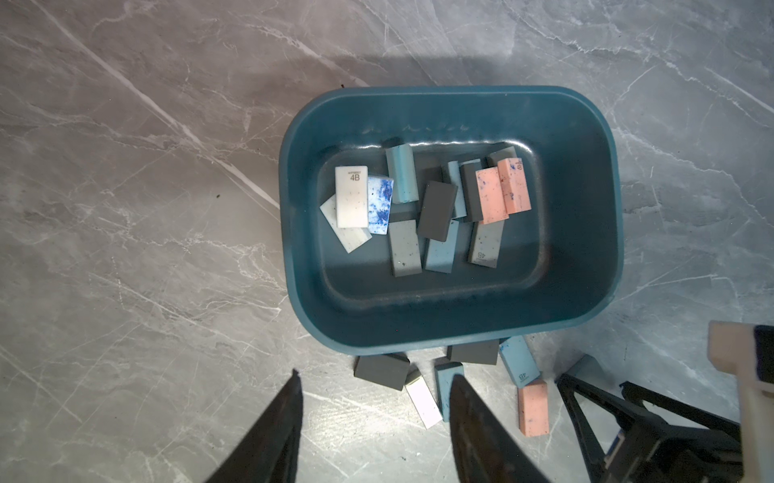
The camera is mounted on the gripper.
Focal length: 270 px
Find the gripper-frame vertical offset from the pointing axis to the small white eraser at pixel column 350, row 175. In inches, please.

up by 1.4

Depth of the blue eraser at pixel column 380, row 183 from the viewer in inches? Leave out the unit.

8.5

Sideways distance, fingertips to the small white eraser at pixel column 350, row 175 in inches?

left by 0.8

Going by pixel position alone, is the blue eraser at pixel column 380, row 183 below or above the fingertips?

above

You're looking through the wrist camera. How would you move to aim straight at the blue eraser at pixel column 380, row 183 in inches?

right by 0.1, then up by 1.0

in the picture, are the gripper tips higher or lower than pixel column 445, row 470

higher

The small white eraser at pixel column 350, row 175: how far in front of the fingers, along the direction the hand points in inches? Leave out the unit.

5.5

